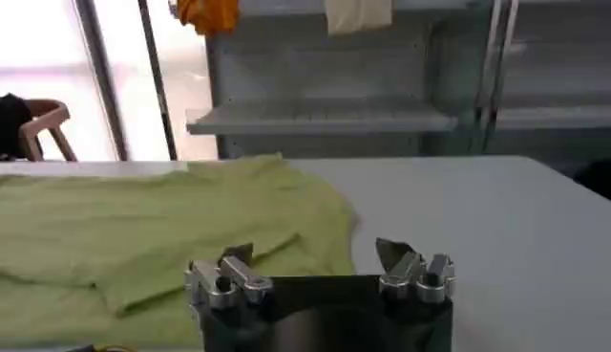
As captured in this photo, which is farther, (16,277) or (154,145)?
(154,145)

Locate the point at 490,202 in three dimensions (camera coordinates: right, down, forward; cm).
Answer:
(21.5, 2.4, 37.4)

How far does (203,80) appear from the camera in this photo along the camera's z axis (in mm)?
1580

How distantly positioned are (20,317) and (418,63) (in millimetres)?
1393

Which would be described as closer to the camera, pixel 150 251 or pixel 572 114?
pixel 150 251

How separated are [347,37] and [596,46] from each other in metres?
0.98

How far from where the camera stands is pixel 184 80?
5.244ft

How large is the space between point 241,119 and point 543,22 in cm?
121.2

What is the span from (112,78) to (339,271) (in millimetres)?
1856

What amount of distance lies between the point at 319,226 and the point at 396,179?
0.544ft

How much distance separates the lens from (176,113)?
166.8 centimetres

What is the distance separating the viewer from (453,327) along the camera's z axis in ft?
0.70

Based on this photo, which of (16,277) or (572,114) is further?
(572,114)

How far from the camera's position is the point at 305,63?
1331 mm

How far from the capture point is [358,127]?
1.04m

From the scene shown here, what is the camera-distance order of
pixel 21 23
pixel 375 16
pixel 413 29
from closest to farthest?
1. pixel 375 16
2. pixel 413 29
3. pixel 21 23

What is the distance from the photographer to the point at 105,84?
5.453 ft

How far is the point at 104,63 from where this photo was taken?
1629 mm

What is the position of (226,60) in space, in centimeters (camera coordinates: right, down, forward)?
(-35.3, -51.7, 134.7)

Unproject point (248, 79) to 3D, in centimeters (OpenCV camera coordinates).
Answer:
(-26.3, -44.4, 137.4)

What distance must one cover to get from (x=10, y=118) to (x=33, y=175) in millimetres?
1430

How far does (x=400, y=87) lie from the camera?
1.35 meters

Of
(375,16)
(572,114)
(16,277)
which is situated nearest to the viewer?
(16,277)
